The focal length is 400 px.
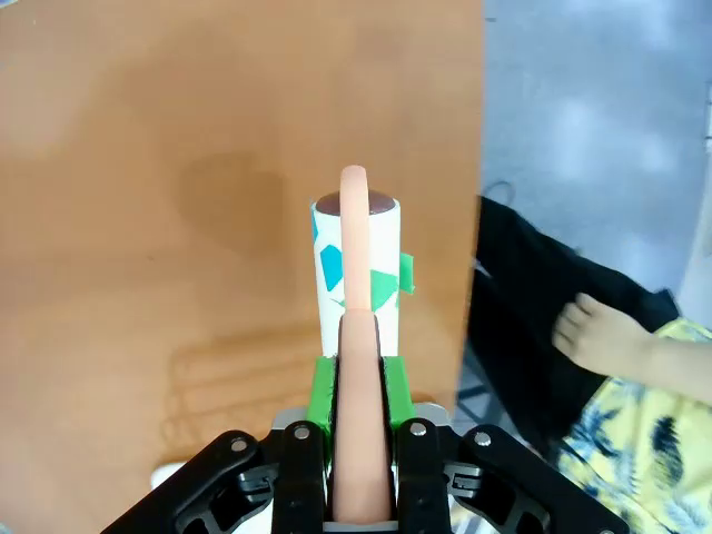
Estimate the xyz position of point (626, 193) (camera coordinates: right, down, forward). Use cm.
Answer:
(127.3, -37.5, 156.9)

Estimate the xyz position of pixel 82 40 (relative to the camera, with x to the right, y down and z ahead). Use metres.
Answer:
(-0.159, -0.136, 0.168)

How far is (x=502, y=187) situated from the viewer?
1291 millimetres

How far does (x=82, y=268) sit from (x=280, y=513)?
9.01 inches

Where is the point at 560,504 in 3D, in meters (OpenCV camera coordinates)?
(0.046, 0.052, 0.072)

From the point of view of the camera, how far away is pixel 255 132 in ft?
0.770

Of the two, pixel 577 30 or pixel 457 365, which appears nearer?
pixel 457 365

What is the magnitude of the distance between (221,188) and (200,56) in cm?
8.5

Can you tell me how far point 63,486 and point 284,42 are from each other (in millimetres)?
441

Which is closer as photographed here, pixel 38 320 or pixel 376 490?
pixel 376 490

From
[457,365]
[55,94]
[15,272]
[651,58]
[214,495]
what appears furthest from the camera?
[651,58]

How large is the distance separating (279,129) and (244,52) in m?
0.054

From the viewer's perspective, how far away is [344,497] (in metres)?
0.091

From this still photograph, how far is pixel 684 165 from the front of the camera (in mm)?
1709

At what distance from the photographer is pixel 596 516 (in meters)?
0.067

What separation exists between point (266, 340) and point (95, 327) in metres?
0.131

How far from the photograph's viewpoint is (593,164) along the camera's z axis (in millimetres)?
1406

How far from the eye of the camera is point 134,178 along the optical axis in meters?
0.218

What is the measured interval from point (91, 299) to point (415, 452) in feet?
0.802

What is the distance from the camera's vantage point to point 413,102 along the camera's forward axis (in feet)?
0.861

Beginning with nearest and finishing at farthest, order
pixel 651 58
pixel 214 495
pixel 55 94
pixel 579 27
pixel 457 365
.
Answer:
1. pixel 214 495
2. pixel 55 94
3. pixel 457 365
4. pixel 579 27
5. pixel 651 58

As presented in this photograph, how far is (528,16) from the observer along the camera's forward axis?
1032 millimetres

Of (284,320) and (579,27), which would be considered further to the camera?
(579,27)
